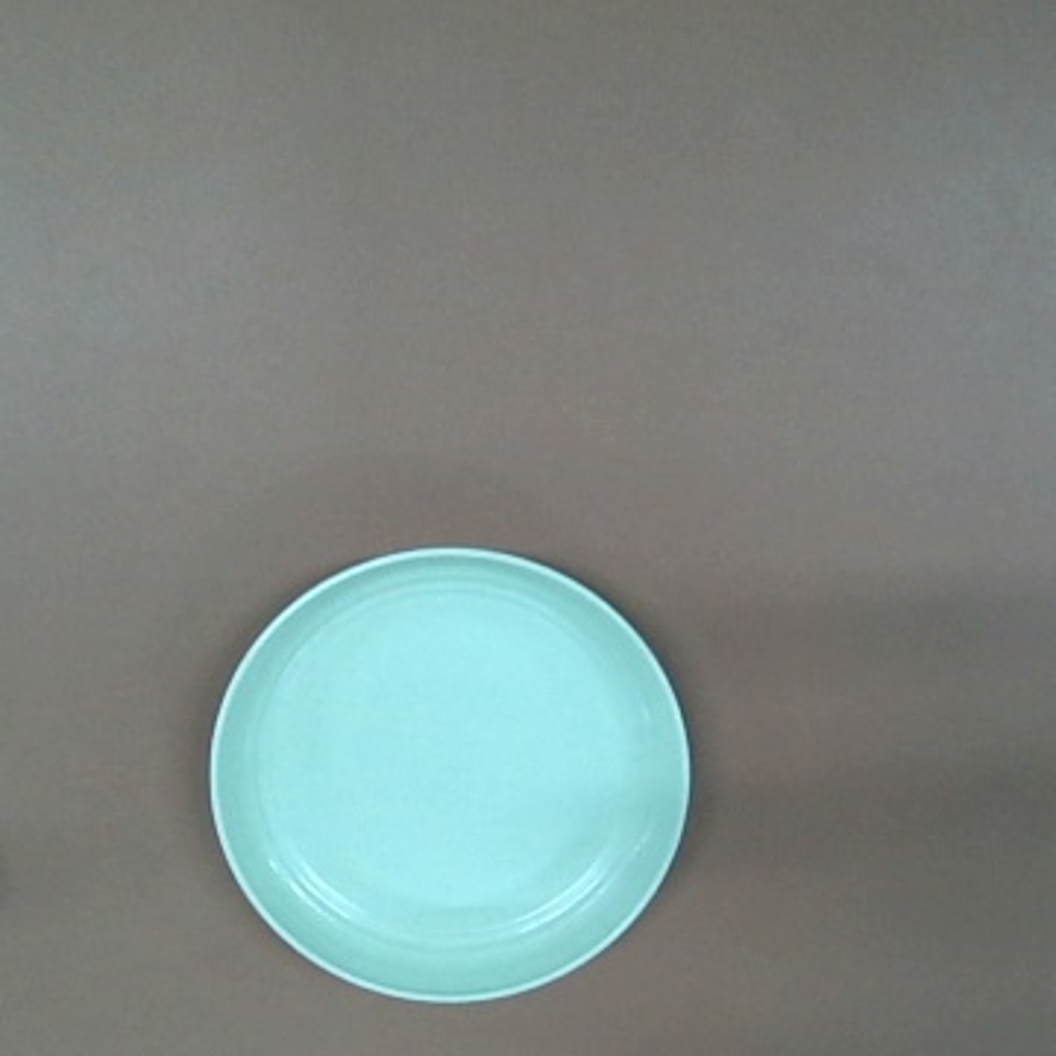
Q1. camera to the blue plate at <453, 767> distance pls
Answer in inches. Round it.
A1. 20 inches.

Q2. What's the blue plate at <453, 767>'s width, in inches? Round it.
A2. 8 inches.

